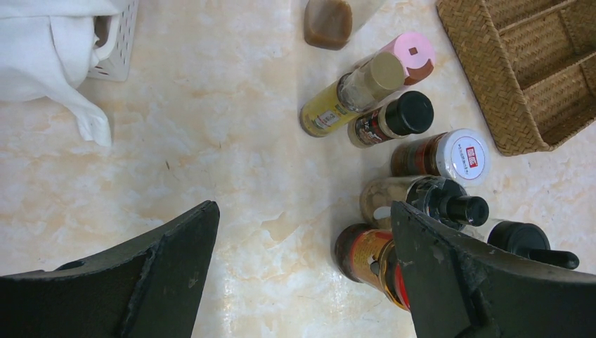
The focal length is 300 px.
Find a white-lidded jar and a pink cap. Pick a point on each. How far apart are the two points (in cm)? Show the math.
White-lidded jar: at (450, 155), depth ≈ 30.0 cm
Pink cap: at (410, 47), depth ≈ 28.3 cm
Difference across the image ≈ 11.0 cm
Depth difference = 30.0 − 28.3 = 1.7 cm
Total distance = √(difference across the image² + depth difference²) = √(11.0² + 1.7²) = 11.1 cm
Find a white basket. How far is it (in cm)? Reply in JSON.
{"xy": [112, 67], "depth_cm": 25.9}
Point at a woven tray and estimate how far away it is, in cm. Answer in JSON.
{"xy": [524, 40], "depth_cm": 48.3}
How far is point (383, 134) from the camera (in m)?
0.32
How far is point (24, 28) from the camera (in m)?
0.19
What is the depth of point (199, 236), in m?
0.12
